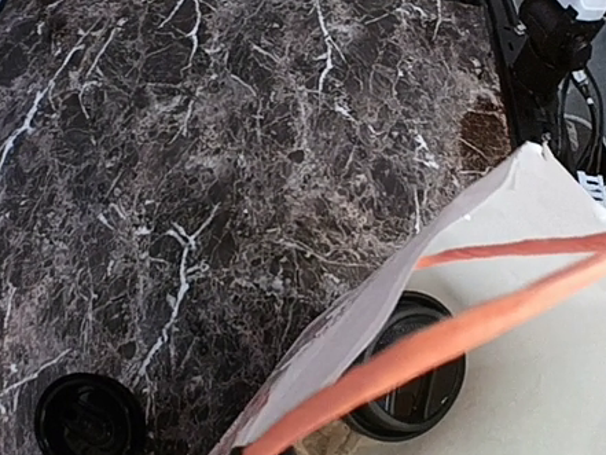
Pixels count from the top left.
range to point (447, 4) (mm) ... 587
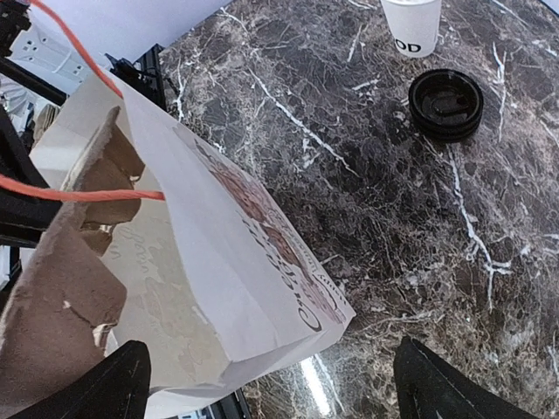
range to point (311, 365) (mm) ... 312
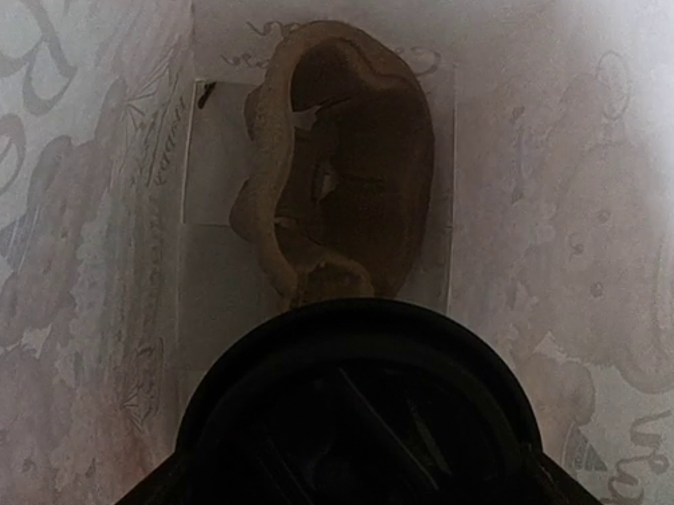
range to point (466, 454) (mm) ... 85
